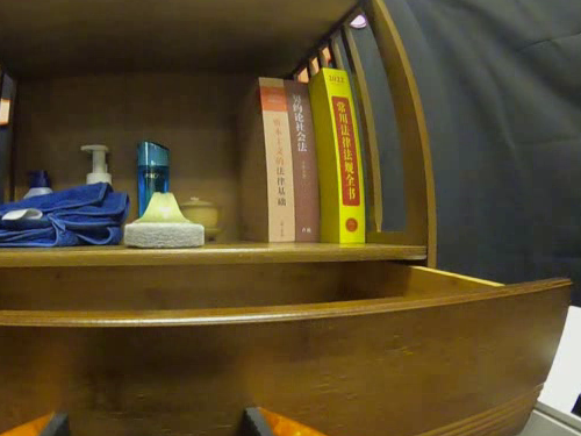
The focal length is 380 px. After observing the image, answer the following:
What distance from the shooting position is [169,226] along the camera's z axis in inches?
14.01

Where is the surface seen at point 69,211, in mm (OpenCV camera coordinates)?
(-268, -16, 411)

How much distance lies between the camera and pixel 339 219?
0.540 metres

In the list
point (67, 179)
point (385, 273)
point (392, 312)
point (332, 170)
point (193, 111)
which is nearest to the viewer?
point (392, 312)

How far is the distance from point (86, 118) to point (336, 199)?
520 mm

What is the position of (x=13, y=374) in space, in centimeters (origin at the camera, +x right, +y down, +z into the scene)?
(-10.6, 7.1, 10.9)

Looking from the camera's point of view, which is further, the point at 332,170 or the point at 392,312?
the point at 332,170

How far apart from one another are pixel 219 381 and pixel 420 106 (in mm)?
414

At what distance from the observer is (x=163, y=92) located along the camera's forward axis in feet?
2.393

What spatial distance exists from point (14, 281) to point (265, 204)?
0.382 metres

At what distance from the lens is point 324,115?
56.8cm

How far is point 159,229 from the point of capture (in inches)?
13.83

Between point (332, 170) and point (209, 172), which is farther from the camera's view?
point (209, 172)

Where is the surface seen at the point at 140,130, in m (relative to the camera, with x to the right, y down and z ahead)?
(-0.287, -0.208, 0.705)

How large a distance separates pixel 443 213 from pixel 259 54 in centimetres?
93.1

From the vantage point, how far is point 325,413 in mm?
158

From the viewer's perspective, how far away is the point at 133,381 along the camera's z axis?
12.6 cm

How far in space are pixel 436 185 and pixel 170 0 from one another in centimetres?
112.4

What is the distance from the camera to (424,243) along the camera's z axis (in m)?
0.421

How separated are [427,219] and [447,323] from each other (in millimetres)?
251

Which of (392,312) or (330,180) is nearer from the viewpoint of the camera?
(392,312)

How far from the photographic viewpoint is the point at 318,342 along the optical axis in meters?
0.155

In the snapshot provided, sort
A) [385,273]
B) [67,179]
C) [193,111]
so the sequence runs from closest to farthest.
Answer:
[385,273]
[67,179]
[193,111]
